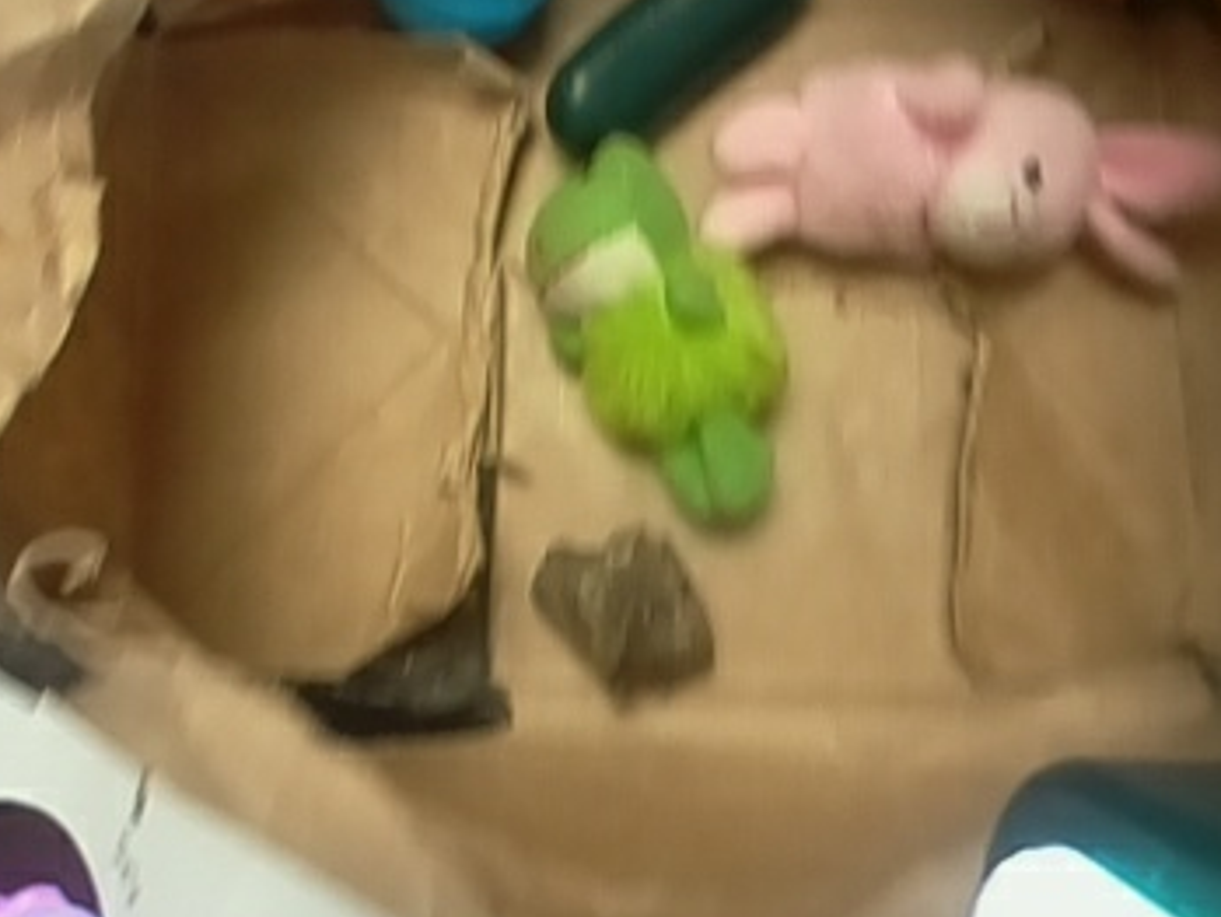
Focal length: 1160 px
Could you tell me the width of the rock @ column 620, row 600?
3.0 centimetres
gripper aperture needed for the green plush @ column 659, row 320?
4.2 centimetres
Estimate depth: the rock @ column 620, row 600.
23.7 centimetres
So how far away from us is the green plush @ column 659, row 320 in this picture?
22.9 centimetres
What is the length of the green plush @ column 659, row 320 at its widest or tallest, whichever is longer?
7.2 centimetres
